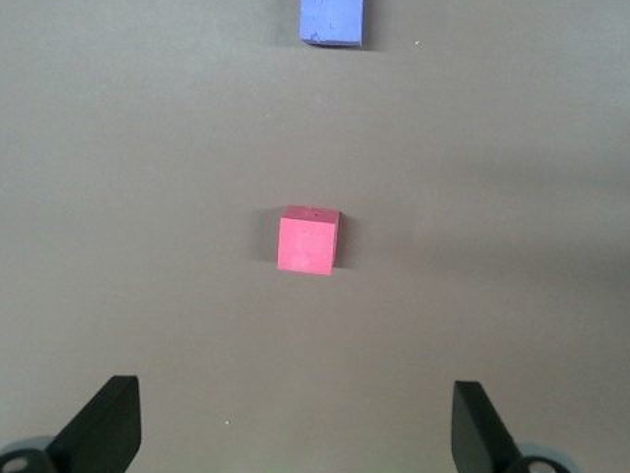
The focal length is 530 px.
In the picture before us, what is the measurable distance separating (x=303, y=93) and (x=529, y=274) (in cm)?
33.6

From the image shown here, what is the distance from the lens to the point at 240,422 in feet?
2.329

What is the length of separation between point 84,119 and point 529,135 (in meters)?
0.510

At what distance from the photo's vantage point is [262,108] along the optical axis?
597mm

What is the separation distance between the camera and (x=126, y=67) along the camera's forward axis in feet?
1.965

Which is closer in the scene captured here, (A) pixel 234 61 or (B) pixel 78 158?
(A) pixel 234 61

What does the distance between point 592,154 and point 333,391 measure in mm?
418

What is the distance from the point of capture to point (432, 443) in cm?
69.0

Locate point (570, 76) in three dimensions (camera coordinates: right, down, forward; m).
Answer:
(0.276, -0.173, 0.554)

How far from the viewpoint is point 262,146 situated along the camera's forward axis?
60.8cm

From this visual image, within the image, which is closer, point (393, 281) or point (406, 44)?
point (406, 44)

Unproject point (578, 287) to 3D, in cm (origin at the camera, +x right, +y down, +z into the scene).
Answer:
(31.0, 5.9, 61.6)

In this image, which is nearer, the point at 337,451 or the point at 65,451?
the point at 65,451

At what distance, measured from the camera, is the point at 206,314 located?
2.206ft

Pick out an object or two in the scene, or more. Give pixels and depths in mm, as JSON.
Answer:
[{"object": "red-pink cube", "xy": [307, 239], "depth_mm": 573}, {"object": "purple-blue cube", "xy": [333, 11], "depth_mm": 509}]

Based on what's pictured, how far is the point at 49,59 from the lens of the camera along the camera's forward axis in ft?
1.986

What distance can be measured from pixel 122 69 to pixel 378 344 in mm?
444

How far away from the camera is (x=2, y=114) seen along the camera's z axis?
0.629 meters
